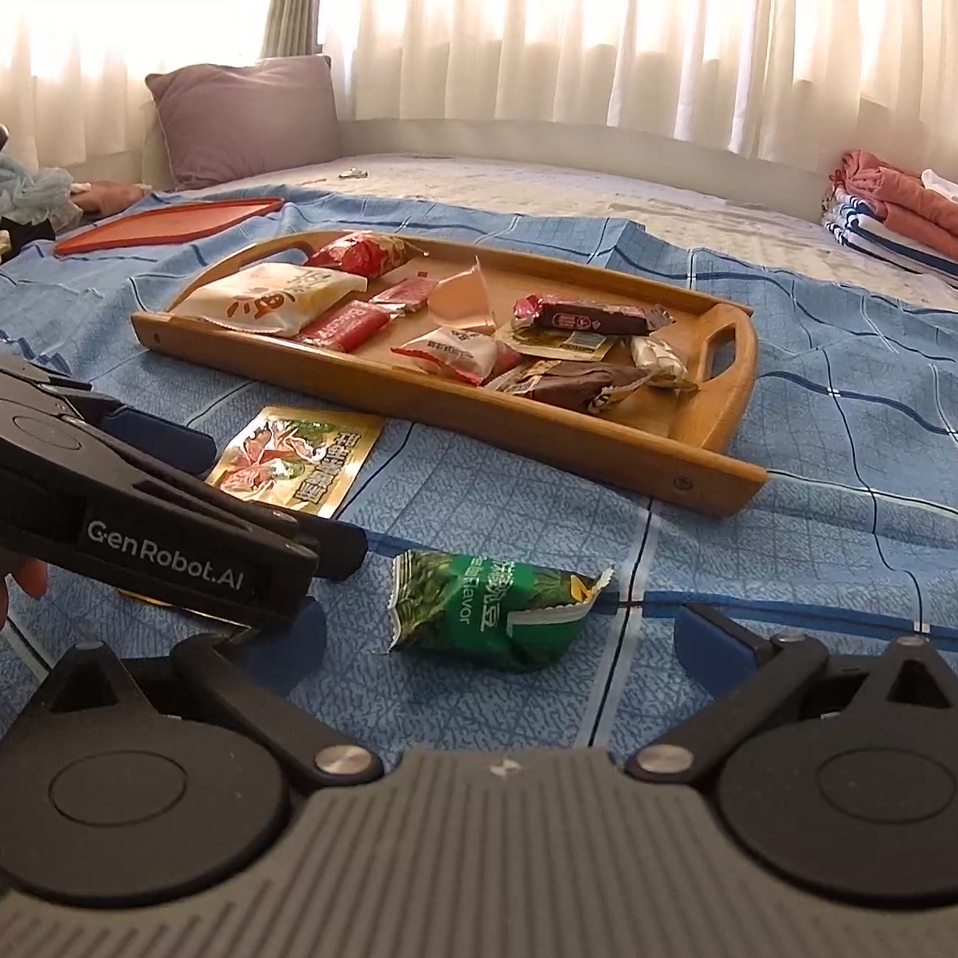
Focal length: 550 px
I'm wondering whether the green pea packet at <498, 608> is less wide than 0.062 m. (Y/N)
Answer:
Y.
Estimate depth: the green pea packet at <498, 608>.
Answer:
144 mm.
